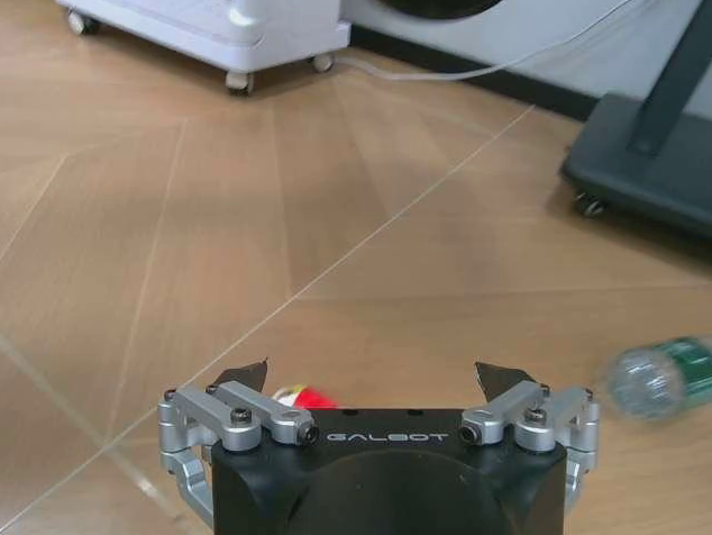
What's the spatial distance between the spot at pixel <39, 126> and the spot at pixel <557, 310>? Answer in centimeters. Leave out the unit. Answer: 75.5
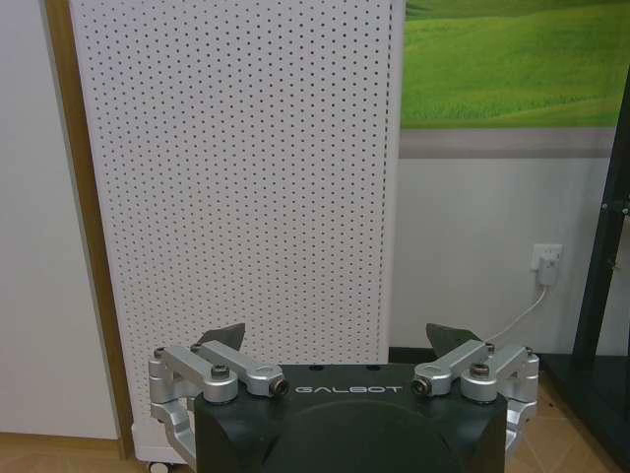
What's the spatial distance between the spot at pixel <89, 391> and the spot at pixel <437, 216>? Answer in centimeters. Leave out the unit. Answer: 103.1
